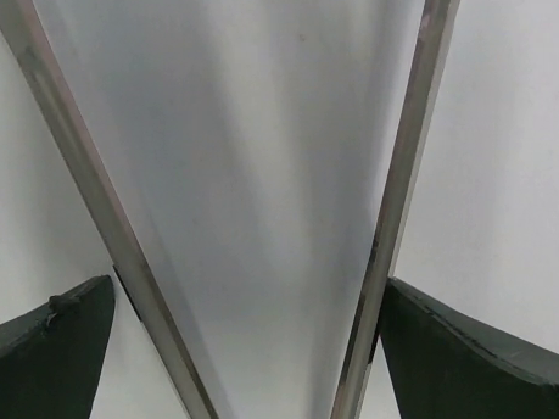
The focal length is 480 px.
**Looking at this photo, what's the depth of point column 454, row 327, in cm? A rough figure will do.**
10cm or so.

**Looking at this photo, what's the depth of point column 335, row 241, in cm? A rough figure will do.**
Depth: 15cm.

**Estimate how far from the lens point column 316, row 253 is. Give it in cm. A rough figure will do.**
15cm from the camera.

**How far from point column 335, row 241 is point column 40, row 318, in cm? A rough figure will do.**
Estimated: 9cm.

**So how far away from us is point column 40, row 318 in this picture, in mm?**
Roughly 100mm from the viewpoint.

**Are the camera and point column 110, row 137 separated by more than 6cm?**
yes

